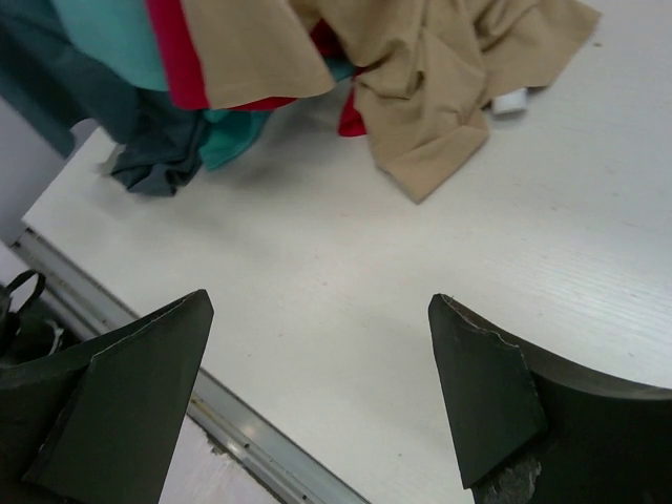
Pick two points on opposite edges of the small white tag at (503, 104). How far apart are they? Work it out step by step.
Real size ~ 3.9 cm
Opposite edges: (489, 108), (527, 99)
Size in pixels = sqrt((527 - 489)**2 + (108 - 99)**2) = 39 px
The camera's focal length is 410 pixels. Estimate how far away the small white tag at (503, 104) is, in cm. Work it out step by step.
Depth = focal length * real size / size in pixels = 410 * 3.9 / 39 = 41.0 cm
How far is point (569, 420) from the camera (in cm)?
6.6
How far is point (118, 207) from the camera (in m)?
0.590
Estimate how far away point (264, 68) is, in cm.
36.9
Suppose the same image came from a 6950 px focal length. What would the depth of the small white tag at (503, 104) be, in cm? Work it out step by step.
Depth = focal length * real size / size in pixels = 6950 * 3.9 / 39 = 695.0 cm
